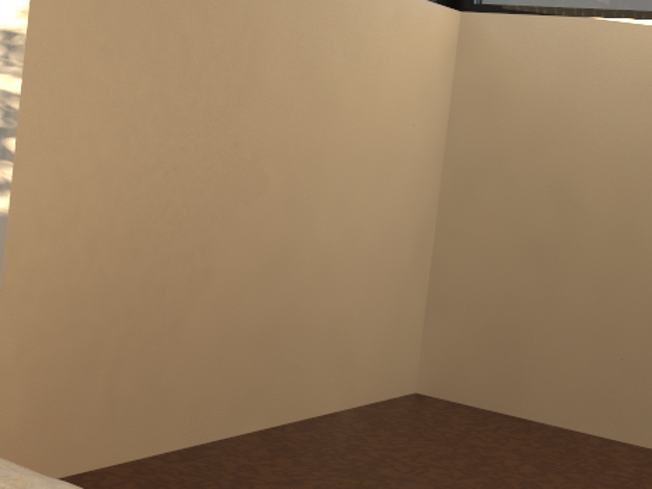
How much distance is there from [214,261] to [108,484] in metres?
1.00

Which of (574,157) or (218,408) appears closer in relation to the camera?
(218,408)

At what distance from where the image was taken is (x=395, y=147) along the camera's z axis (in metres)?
5.92

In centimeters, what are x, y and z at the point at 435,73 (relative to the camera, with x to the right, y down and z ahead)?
(55, -85, 616)

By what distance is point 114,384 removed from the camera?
4.42 metres

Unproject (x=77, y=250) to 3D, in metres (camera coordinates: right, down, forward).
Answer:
(-0.84, 0.02, 4.16)

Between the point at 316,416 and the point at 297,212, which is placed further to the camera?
the point at 316,416

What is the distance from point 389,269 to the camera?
19.8 ft

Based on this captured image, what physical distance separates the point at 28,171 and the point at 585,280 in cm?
304

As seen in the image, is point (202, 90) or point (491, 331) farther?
point (491, 331)

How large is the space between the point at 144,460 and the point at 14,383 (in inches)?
30.4

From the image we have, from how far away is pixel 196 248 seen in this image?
4.72 meters

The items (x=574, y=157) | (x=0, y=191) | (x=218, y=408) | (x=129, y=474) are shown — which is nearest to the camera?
(x=0, y=191)

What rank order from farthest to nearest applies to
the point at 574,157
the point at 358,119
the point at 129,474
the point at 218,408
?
the point at 574,157 > the point at 358,119 > the point at 218,408 > the point at 129,474

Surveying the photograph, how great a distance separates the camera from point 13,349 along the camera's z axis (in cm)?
397

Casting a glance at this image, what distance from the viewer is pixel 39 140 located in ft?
12.9

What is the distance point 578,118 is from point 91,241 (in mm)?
2754

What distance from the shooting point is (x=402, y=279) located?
6170mm

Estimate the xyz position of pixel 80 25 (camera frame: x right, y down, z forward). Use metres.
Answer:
(-0.81, -0.72, 4.01)

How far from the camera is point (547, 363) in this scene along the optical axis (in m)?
6.09

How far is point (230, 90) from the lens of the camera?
4750 millimetres

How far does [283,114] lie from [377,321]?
1.37 meters

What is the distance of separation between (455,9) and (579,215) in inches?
50.3
